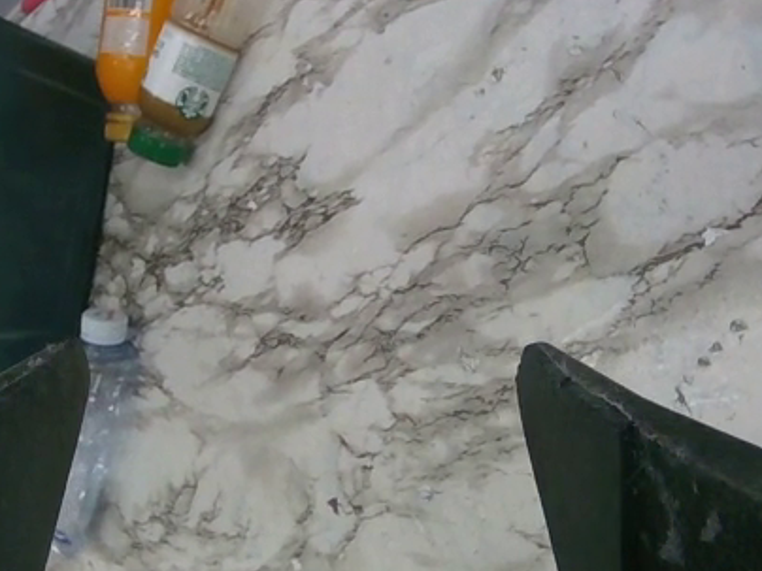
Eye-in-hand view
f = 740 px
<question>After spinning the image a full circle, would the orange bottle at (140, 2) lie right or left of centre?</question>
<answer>left</answer>
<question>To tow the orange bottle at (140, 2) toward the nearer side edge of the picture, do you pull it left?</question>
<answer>yes</answer>
